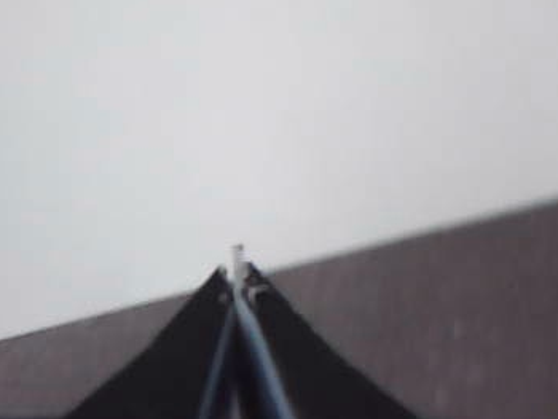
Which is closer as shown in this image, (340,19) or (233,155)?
(340,19)

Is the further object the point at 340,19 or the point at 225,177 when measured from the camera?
the point at 225,177

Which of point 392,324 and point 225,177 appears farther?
point 225,177

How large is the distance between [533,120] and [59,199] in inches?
23.04

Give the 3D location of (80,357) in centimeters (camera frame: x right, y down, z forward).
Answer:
(-24.9, 18.5, 90.8)

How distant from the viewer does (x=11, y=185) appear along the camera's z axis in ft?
3.066

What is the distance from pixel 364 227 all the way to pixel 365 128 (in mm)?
126

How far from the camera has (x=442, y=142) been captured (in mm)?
807

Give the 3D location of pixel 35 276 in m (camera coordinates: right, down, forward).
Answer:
(-0.338, 0.093, 0.996)

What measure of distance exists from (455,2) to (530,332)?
33.4 cm

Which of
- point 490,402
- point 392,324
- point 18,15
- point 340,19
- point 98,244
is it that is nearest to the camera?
point 490,402

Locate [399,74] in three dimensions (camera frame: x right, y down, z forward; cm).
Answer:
(13.1, -14.8, 78.1)

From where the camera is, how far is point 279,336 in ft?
0.337

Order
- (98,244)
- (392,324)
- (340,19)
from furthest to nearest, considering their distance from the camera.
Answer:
(98,244)
(340,19)
(392,324)

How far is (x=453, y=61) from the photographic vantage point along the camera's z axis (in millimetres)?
765

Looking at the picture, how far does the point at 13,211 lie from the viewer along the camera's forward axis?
0.953 meters

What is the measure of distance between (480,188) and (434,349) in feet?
0.783

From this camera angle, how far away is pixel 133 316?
954 millimetres

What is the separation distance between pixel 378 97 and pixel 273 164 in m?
0.150

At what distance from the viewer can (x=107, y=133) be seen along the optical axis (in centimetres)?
87.7

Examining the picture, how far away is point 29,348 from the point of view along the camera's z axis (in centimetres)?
98.9

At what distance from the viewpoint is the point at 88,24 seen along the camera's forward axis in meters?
0.816

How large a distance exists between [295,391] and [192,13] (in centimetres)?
74.9
